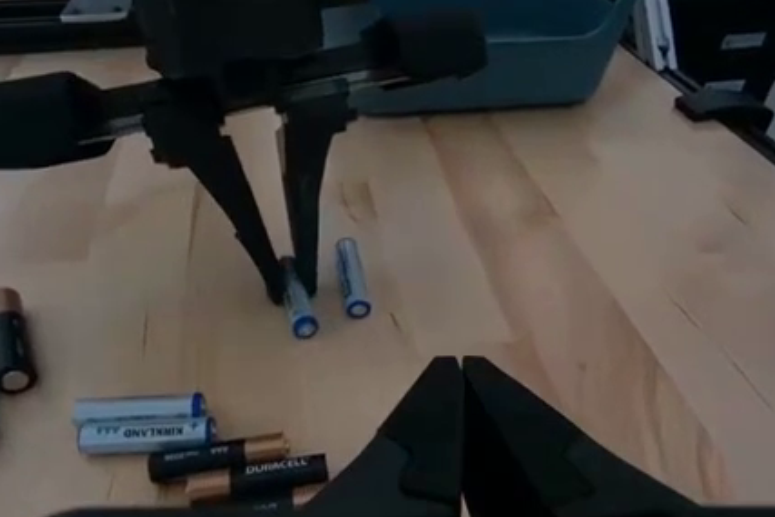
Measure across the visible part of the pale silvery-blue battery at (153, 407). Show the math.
Real span ≈ 4.3 cm
Endpoints: (72, 413), (203, 404)
Span in pixels = √((203 − 72)² + (413 − 404)²) = 131 px
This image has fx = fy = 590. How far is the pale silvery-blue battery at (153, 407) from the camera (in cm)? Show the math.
Distance = focal length × real span ÷ span in pixels = 590 × 4.3 ÷ 131 = 19.4 cm
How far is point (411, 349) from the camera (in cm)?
23.3
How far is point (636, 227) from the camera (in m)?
0.297
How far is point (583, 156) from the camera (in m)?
0.350
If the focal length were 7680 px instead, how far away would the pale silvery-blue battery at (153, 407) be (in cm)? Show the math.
Distance = focal length × real span ÷ span in pixels = 7680 × 4.3 ÷ 131 = 252.1 cm
